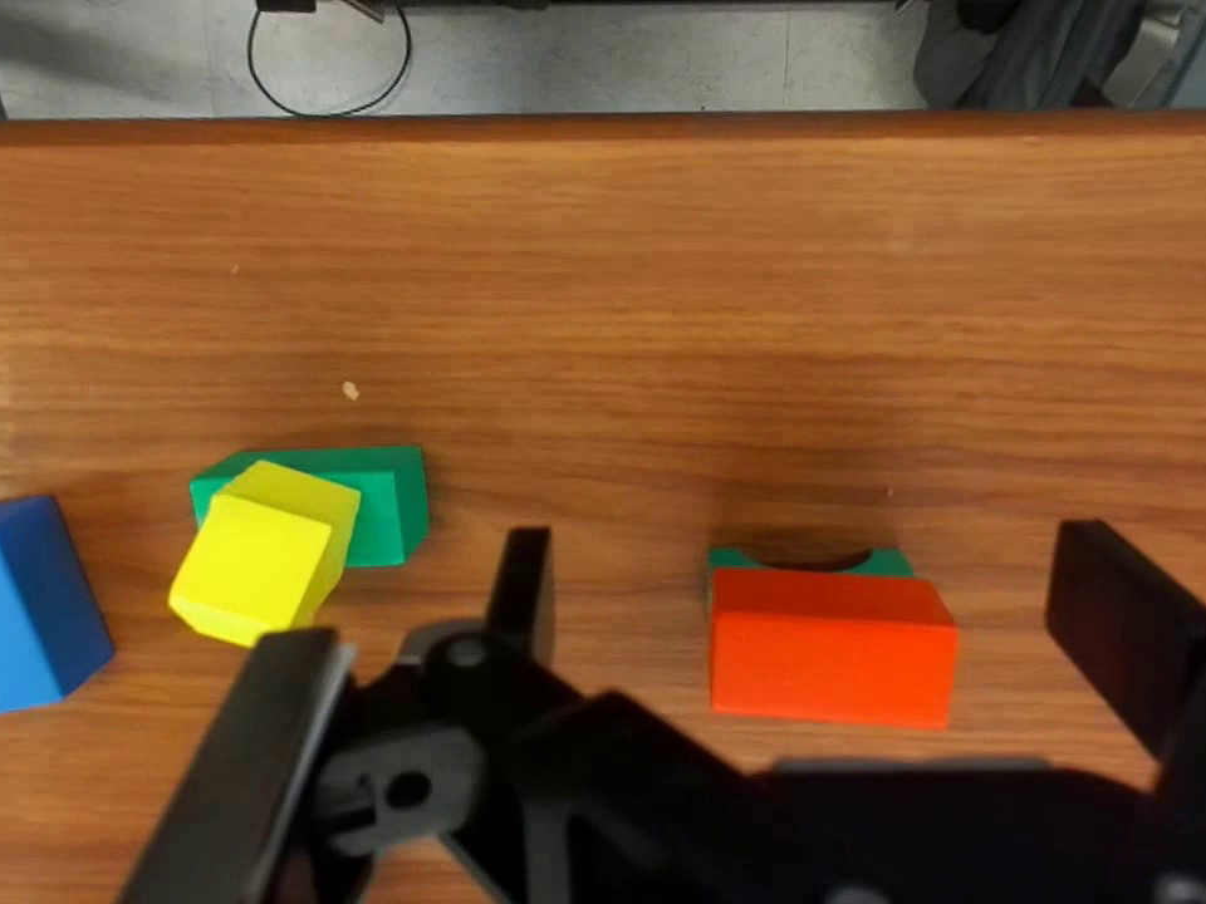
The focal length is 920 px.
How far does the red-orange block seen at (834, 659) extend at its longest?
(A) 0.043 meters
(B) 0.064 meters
B
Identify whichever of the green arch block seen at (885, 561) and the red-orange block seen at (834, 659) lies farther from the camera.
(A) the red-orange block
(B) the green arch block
B
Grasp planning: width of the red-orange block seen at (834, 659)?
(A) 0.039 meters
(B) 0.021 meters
A
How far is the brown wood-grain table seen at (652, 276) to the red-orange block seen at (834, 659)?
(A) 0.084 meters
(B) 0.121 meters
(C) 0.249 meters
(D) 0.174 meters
B
